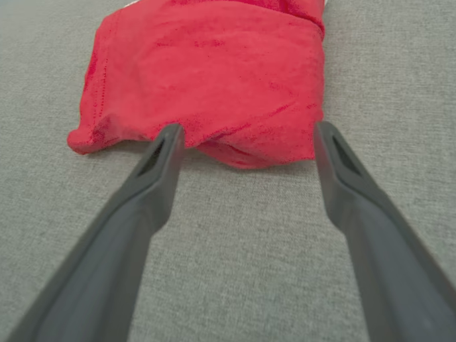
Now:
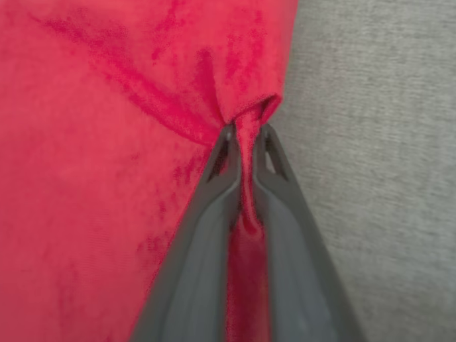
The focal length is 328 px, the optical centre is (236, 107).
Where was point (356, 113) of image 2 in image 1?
[449, 48]
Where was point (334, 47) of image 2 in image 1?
[425, 25]
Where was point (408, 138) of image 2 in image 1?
out of view
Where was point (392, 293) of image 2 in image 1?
out of view
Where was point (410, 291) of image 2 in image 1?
out of view
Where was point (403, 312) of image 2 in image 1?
out of view
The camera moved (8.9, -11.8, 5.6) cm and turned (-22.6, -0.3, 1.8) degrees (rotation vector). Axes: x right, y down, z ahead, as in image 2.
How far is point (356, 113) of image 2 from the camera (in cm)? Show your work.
Match in image 1: (449, 48)
Lens distortion: small
Without the rotation = (449, 48) rotated by (22.6, 0.3, -1.8) degrees = (485, -114)
Shift in y = -114 - 113 = -227 px
Pixels from centre = -114 - 107 = -221 px
Depth = (focal length · move down - pixels from centre · move ahead) / shift = (328 · (-11.8) - (-221) · 5.6) / (-227) = (-3870.4 - (-1237.6)) / (-227) = -2632.8 / (-227) = 11.6 cm
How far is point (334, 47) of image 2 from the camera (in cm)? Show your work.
Match in image 1: (425, 25)
Lens distortion: small
Without the rotation = (425, 25) rotated by (22.6, 0.3, -1.8) degrees = (463, -146)
Shift in y = -146 - 47 = -193 px
Pixels from centre = -146 - 107 = -253 px
Depth = (focal length · move down - pixels from centre · move ahead) / shift = (328 · (-11.8) - (-253) · 5.6) / (-193) = (-3870.4 - (-1416.8)) / (-193) = -2453.6 / (-193) = 12.7 cm
